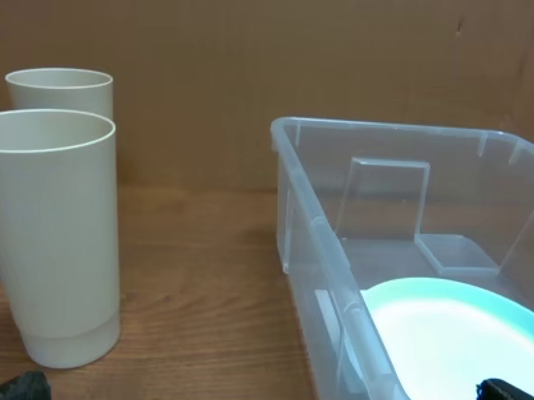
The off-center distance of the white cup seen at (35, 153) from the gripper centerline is 4.7 in left.
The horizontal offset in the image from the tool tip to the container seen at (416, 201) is 6.8 in right.
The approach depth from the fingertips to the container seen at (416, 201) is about 15.6 in.
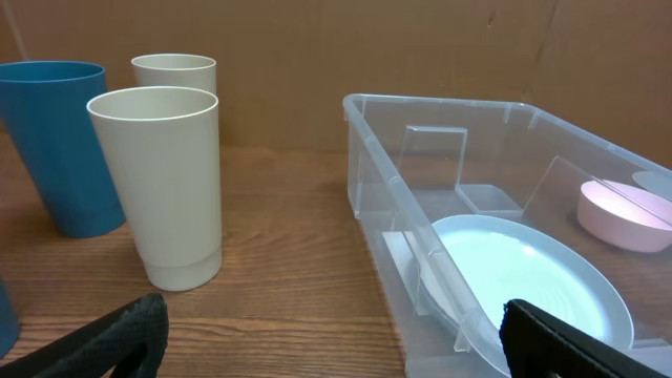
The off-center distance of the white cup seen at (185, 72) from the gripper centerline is 6.4 in left.
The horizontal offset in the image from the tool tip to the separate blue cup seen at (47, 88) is 9.4 in left.
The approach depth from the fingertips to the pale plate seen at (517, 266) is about 8.2 in.
